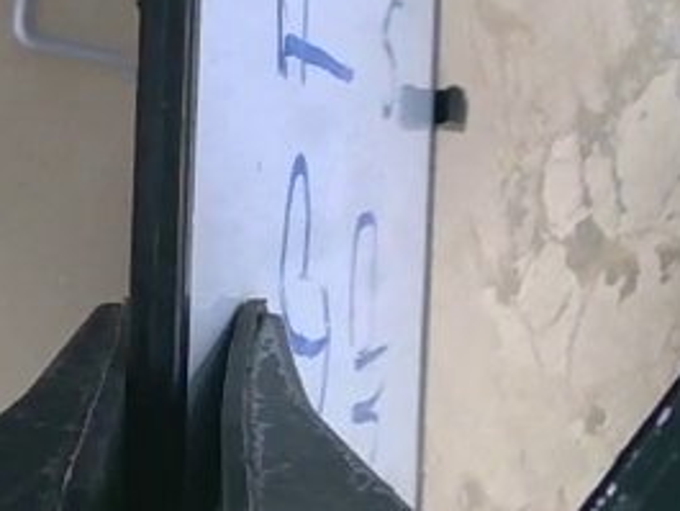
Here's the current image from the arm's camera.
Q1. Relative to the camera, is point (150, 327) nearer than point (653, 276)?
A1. yes

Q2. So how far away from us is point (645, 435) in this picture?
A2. 51.7 centimetres

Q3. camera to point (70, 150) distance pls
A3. 35.1 centimetres

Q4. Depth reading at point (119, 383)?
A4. 11.2 centimetres

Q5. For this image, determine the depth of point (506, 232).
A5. 46.1 centimetres

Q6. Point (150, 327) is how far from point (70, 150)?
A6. 24.9 centimetres

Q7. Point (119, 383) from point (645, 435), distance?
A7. 43.9 centimetres

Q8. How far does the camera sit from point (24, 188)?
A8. 34.4 centimetres

